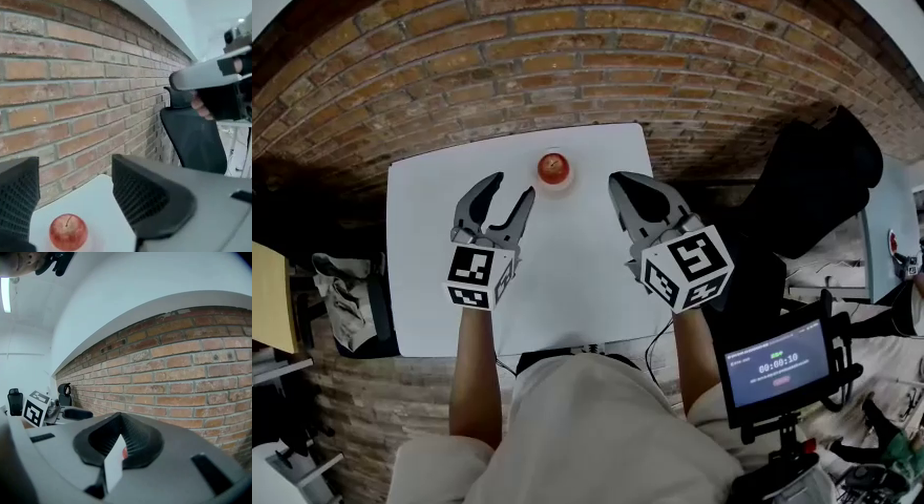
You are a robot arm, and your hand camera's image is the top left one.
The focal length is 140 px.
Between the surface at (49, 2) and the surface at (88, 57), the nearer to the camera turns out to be the surface at (49, 2).
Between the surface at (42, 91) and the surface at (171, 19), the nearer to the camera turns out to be the surface at (42, 91).
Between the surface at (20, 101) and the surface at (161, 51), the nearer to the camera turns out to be the surface at (20, 101).
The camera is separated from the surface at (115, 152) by 64cm.
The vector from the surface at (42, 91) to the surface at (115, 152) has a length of 42cm.
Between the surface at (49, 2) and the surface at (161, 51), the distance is 98cm.
